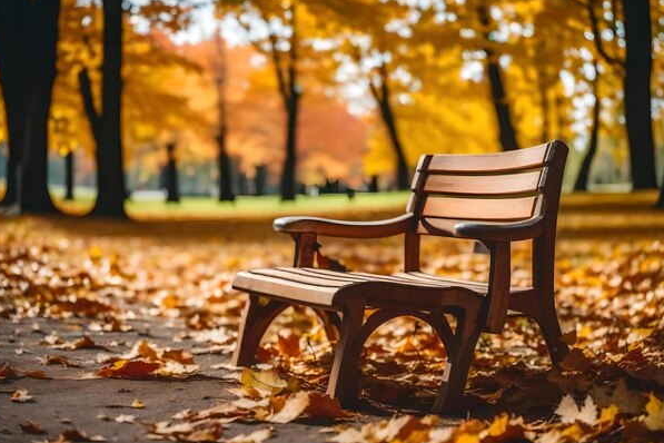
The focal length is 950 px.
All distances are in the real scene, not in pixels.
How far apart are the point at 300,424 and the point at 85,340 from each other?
214cm

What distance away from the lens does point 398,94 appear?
35.1 metres

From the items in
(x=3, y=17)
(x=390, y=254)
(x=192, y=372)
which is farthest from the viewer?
(x=3, y=17)

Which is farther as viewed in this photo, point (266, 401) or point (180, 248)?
point (180, 248)

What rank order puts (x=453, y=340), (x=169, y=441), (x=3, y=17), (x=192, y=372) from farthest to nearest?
(x=3, y=17) → (x=192, y=372) → (x=453, y=340) → (x=169, y=441)

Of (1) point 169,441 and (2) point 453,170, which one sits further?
(2) point 453,170

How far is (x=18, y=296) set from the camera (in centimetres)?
703

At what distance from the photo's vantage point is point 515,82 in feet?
94.3

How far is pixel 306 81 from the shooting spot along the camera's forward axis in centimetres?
3062

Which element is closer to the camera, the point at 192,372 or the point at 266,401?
the point at 266,401

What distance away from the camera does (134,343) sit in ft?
18.1

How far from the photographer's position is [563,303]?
7.00 meters

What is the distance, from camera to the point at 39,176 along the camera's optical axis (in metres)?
17.3

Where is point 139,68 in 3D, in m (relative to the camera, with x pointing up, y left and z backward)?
(4.25, 5.35, -26.36)

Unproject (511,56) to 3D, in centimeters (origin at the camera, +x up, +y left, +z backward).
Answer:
(276, -299, -1581)

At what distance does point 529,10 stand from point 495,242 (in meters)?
12.6

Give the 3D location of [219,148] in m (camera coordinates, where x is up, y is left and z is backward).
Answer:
(2.61, 4.02, -33.92)

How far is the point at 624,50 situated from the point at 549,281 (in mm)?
12253

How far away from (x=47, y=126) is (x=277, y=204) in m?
11.4

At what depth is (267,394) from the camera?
12.3 feet

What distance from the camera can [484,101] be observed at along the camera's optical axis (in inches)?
1214

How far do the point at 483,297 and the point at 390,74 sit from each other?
27.4m

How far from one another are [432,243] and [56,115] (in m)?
14.1
